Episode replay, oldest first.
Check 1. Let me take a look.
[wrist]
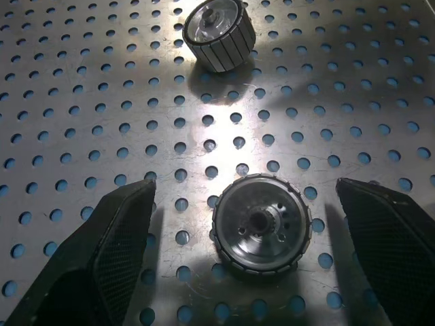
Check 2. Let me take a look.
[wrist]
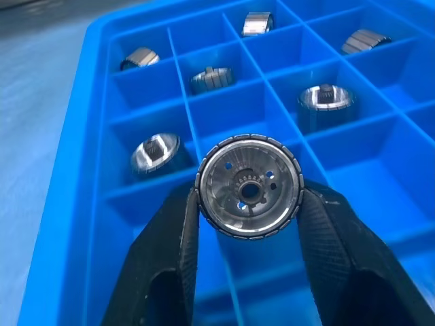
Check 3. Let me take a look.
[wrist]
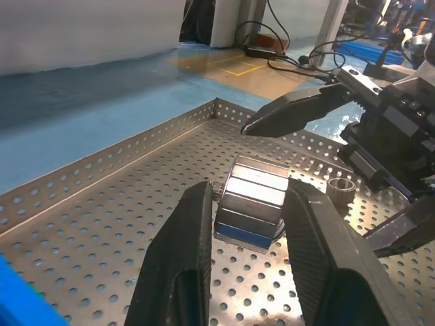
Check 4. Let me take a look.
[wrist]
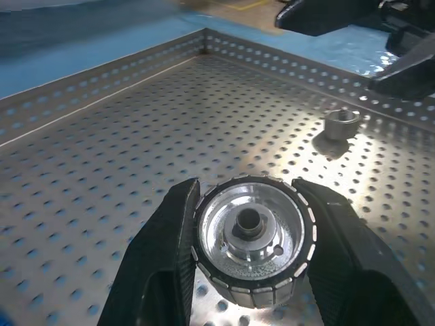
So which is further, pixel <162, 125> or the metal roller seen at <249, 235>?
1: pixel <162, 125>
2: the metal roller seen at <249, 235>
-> 1: pixel <162, 125>
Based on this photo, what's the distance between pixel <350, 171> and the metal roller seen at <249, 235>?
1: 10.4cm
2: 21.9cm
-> 2: 21.9cm
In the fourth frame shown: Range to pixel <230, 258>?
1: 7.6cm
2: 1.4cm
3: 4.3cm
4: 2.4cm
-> 1: 7.6cm
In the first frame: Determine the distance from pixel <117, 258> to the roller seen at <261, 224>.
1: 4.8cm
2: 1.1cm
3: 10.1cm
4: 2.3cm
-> 1: 4.8cm
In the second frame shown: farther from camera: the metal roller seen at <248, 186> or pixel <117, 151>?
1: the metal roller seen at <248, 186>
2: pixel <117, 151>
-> 2: pixel <117, 151>
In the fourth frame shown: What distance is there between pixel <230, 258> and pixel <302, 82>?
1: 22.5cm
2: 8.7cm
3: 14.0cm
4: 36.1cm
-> 4: 36.1cm
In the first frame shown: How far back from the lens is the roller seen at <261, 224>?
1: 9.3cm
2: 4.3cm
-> 1: 9.3cm
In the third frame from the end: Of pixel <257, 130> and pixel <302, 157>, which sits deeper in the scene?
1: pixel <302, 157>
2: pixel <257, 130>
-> 2: pixel <257, 130>
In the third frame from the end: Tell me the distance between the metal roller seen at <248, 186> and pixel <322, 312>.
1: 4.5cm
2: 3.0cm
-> 1: 4.5cm
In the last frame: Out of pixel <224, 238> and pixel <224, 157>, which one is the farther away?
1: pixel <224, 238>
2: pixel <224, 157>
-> 2: pixel <224, 157>
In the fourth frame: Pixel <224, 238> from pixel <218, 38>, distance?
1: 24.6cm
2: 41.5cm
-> 2: 41.5cm
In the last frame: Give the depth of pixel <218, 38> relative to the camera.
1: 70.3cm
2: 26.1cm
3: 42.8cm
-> 3: 42.8cm
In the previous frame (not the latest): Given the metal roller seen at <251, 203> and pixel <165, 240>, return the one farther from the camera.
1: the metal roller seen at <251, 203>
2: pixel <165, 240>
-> 1: the metal roller seen at <251, 203>
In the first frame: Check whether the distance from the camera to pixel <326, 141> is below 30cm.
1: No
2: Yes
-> 2: Yes
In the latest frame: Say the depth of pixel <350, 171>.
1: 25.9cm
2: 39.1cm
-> 1: 25.9cm
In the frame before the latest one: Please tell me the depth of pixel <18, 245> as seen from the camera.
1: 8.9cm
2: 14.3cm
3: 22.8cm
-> 3: 22.8cm
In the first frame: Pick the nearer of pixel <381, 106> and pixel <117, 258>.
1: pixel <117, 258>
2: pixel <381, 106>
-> 1: pixel <117, 258>
